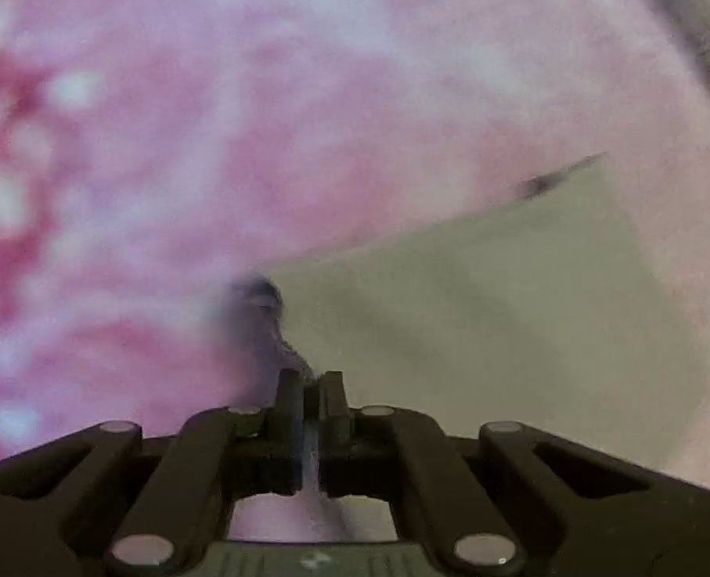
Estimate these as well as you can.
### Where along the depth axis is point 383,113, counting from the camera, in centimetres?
I'd estimate 24.1 centimetres.

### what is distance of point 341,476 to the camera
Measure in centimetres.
It's 10.0 centimetres away.

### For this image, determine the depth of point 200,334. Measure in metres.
Roughly 0.167 metres.

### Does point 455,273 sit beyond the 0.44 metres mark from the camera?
No

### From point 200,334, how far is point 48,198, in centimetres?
roughly 6.0 centimetres

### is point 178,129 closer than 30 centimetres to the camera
Yes

